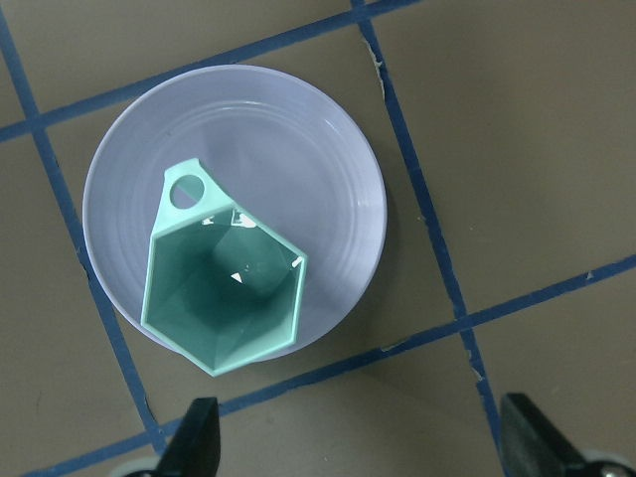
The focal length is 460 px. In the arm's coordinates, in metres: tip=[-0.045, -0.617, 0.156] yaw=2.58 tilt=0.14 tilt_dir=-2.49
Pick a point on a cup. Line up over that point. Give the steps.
Cup: at (224, 294)
Spot straight below the gripper: (330, 328)
Gap right in the picture ≈ -0.075 m
Gap up in the picture ≈ 0.023 m
Picture right, in the arm's axes = (cos(yaw), sin(yaw)) = (cos(2.58), sin(2.58)) = (-0.846, 0.533)
Picture up, in the arm's axes = (-sin(yaw), cos(yaw)) = (-0.533, -0.846)
Move = gap right · picture right + gap up · picture up = -0.075 · (-0.846, 0.533) + 0.023 · (-0.533, -0.846) = (0.051, -0.059) m
Goal = tip + move = (-0.045, -0.617) + (0.051, -0.059) = (0.006, -0.676) m
Distance to move = √(0.051² + (-0.059)²) = 0.078 m
Already lined up (within 0.02 m)? 0.078 ≥ 0.02, so no
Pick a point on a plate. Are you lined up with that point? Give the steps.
Plate: at (318, 168)
Spot straight below the gripper: (330, 328)
Gap right in the picture ≈ -0.006 m
Gap up in the picture ≈ 0.112 m
Picture right, in the arm's axes = (cos(yaw), sin(yaw)) = (cos(2.58), sin(2.58)) = (-0.846, 0.533)
Picture up, in the arm's axes = (-sin(yaw), cos(yaw)) = (-0.533, -0.846)
Move = gap right · picture right + gap up · picture up = -0.006 · (-0.846, 0.533) + 0.112 · (-0.533, -0.846) = (-0.055, -0.098) m
Goal = tip + move = (-0.045, -0.617) + (-0.055, -0.098) = (-0.100, -0.715) m
Distance to move = √((-0.055)² + (-0.098)²) = 0.112 m
Lined up (within 0.02 m)? 0.112 ≥ 0.02, so no
